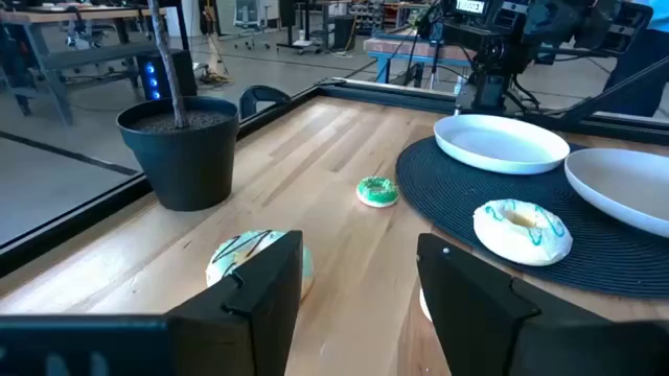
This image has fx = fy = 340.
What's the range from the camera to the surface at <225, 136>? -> Its depth is about 34.6 centimetres.
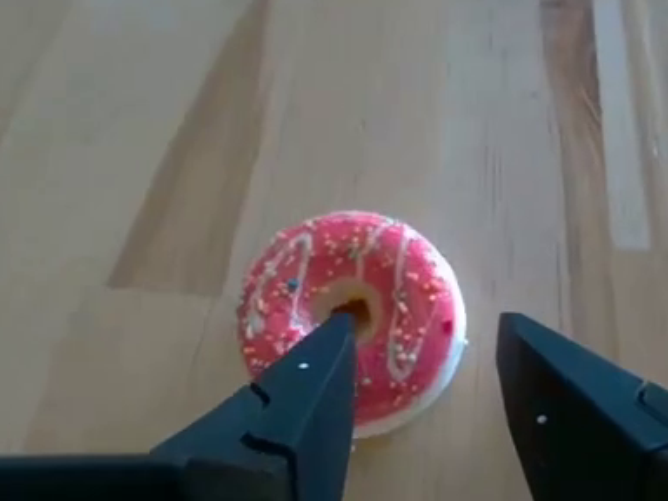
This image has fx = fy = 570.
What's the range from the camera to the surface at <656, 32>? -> Its depth is about 15.2 centimetres.
